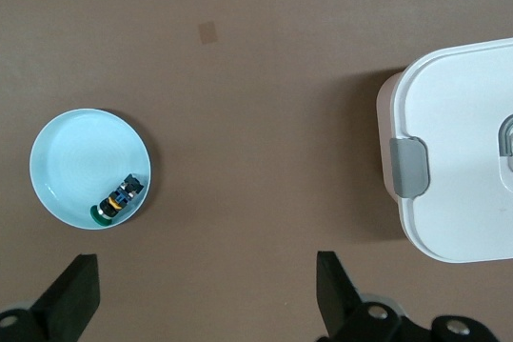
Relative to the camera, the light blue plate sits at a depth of 56.3cm.
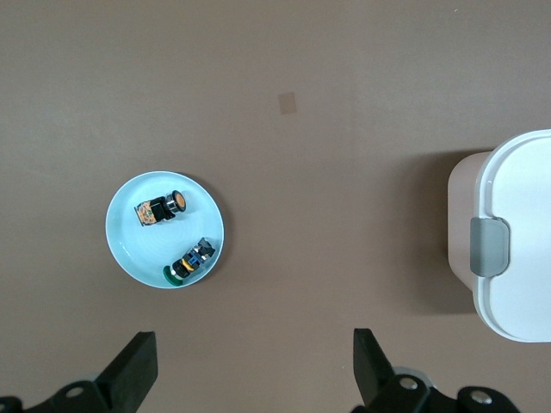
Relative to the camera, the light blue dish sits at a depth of 53.5cm.
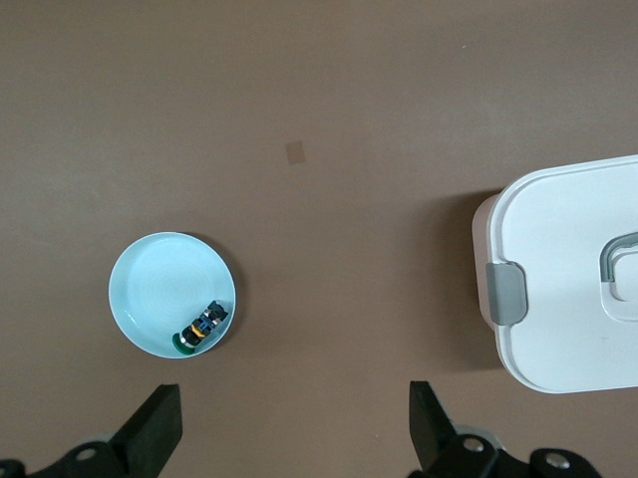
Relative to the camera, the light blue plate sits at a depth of 56.2cm.
